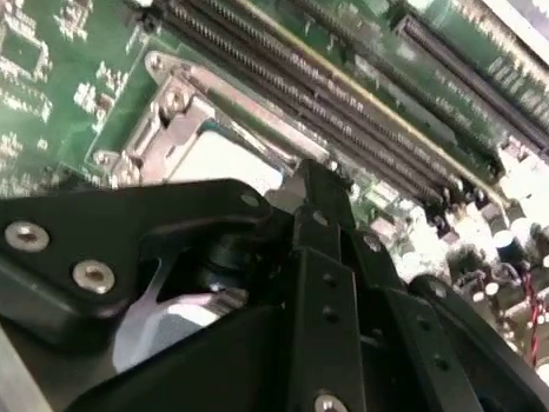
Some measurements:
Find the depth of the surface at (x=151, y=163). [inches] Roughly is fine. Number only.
8

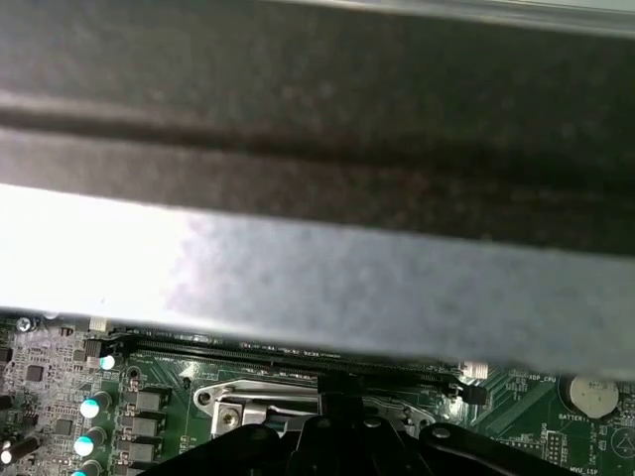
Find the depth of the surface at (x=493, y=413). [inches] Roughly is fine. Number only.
6

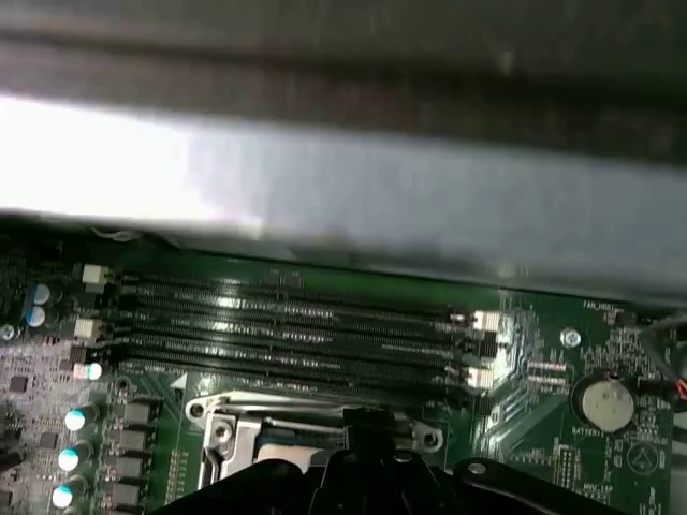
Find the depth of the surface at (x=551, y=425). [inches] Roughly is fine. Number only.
7

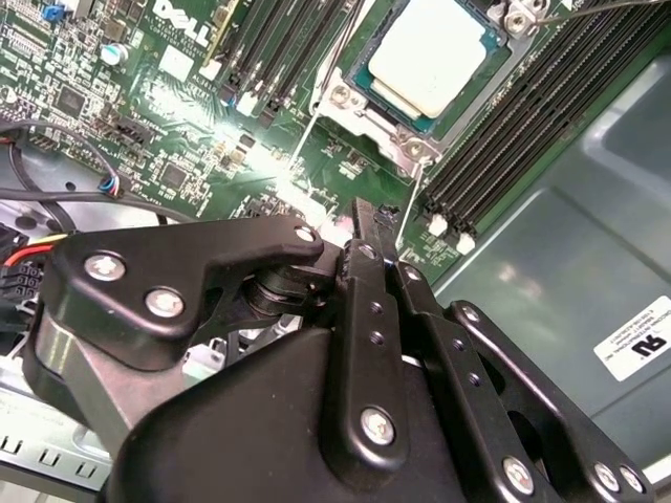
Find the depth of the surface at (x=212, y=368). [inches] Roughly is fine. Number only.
7

